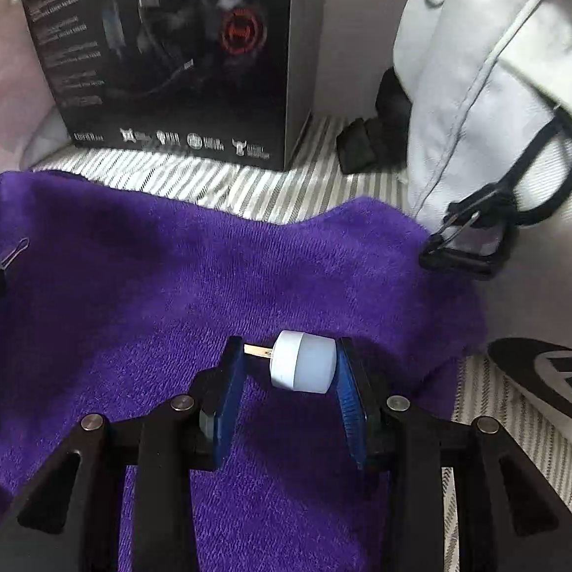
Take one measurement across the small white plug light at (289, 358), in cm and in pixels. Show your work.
Real span ≈ 2.2 cm
Edges: (287, 389), (292, 331)
Apparent span = √((292 − 287)² + (389 − 331)²) = 58 px
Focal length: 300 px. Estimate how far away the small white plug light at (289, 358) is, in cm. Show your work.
Depth = focal length × real span ÷ apparent span = 300 × 2.2 ÷ 58 = 11.4 cm
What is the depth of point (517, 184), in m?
0.067
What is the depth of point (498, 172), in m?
0.071
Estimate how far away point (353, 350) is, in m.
0.106
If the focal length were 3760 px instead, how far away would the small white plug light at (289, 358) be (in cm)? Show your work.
Depth = focal length × real span ÷ apparent span = 3760 × 2.2 ÷ 58 = 142.6 cm
